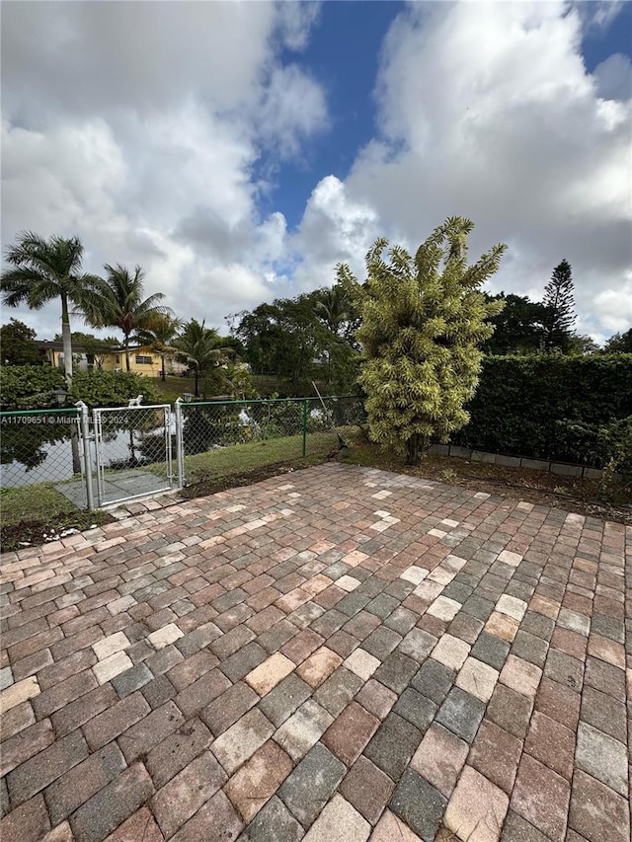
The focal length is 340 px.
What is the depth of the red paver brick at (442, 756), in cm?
128.0
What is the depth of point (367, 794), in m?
1.177
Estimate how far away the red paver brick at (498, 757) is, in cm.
129.8
